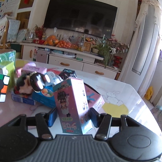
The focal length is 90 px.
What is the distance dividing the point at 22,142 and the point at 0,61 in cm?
30.1

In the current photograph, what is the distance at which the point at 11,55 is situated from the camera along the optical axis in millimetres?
261

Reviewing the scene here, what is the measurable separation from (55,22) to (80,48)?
2.082ft

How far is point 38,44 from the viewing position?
3.969 feet

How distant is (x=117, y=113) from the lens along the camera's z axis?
25.6cm

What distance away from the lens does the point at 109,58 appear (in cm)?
142.3

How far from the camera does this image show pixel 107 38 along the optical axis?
4.601ft

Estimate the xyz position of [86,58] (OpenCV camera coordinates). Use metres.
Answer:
(0.089, -0.345, 1.358)

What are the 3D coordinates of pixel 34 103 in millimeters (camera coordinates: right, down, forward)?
(-116, 55, 206)

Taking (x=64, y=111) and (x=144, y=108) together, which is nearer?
(x=64, y=111)

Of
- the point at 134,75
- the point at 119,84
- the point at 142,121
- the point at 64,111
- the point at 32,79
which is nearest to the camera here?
the point at 64,111

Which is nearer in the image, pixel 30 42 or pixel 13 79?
pixel 13 79

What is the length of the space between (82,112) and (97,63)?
53.43 inches

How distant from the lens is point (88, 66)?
1371mm

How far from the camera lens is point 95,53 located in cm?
142.0

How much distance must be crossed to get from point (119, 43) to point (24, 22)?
184.4 cm

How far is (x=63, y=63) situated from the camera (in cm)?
133.9
